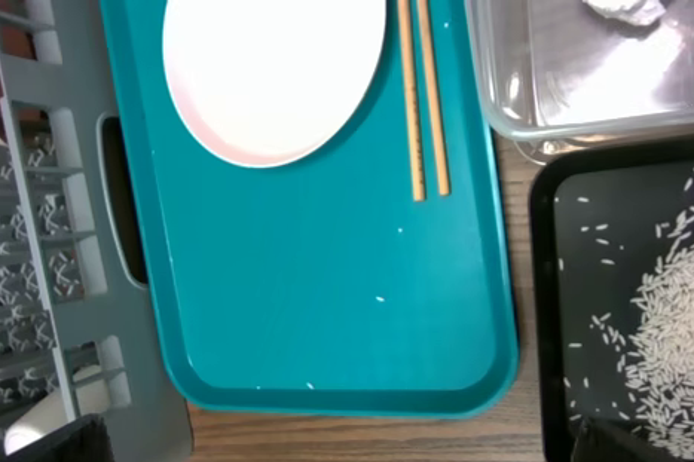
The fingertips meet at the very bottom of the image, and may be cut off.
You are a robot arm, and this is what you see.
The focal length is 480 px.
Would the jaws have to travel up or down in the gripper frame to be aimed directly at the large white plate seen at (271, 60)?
up
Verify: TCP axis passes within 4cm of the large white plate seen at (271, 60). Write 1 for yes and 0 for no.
0
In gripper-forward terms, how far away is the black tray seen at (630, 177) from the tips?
about 18.9cm
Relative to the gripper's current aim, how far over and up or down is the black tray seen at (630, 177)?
right by 15.8cm; up by 0.6cm
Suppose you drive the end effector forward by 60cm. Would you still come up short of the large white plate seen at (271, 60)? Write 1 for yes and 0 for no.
0
